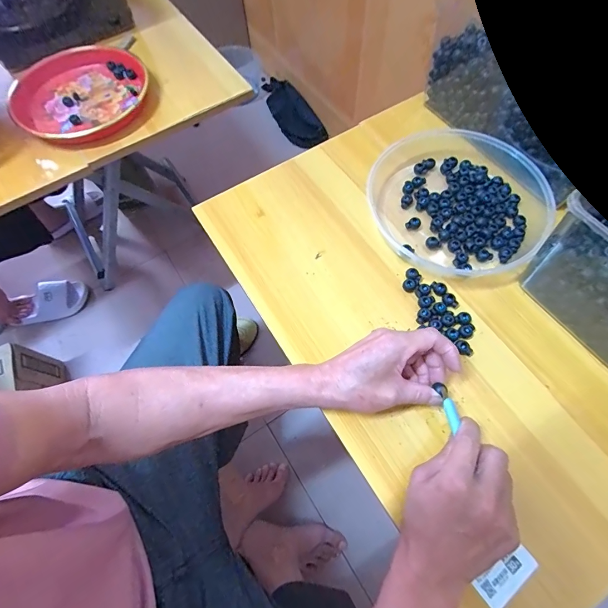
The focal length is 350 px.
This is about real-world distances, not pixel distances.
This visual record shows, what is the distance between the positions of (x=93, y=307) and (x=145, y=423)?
0.832 m

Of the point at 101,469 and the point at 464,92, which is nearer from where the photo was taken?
the point at 101,469

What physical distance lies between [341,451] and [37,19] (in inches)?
40.96

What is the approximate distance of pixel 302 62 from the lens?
129.0cm

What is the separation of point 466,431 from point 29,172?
2.381 ft

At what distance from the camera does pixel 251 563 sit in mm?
584

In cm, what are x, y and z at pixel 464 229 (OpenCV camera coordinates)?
(20.9, -9.7, 45.5)

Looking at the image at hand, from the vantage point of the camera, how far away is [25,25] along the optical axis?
0.626m

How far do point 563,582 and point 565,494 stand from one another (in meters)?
0.073

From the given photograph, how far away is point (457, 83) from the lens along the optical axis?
50.3 centimetres

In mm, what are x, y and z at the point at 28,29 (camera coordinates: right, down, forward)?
(-503, -502, 638)

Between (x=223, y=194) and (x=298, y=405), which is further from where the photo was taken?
(x=223, y=194)

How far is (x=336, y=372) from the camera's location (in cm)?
33.8

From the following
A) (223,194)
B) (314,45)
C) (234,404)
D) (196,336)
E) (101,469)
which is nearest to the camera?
(234,404)

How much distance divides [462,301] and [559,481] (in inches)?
8.00

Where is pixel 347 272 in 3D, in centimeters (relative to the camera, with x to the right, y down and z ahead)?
(5.7, -4.1, 45.2)

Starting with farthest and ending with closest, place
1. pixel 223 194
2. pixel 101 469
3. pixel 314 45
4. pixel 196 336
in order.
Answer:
pixel 314 45, pixel 196 336, pixel 223 194, pixel 101 469

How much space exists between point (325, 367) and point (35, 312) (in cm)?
99.5

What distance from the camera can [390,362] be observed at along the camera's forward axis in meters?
0.326

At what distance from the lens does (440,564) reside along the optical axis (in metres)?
0.282

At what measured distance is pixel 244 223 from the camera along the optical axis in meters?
0.485

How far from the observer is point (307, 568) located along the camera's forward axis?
714 millimetres

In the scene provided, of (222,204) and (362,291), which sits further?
(222,204)
